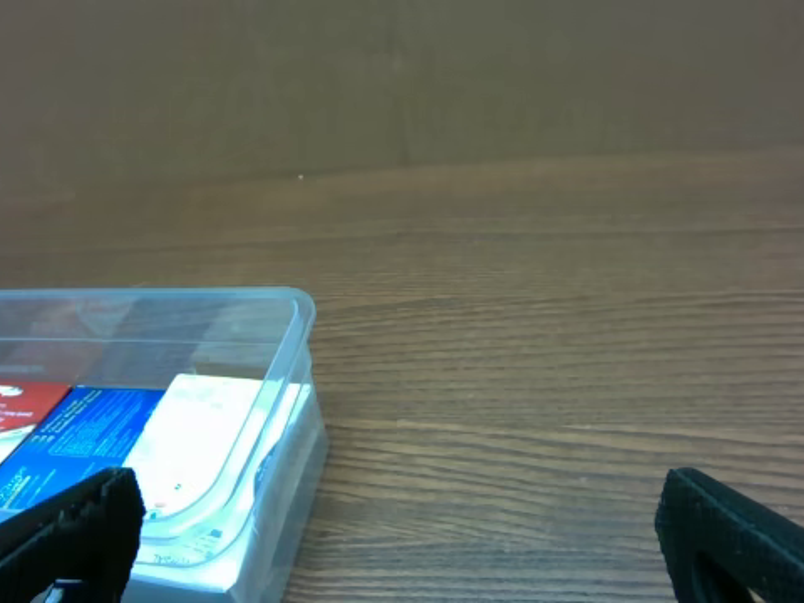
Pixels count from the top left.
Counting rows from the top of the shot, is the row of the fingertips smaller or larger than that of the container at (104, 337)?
larger
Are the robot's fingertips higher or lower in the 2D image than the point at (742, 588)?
higher
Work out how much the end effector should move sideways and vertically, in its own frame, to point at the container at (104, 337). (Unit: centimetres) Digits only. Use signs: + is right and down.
[-16.6, 7.8]
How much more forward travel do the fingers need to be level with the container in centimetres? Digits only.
20.0
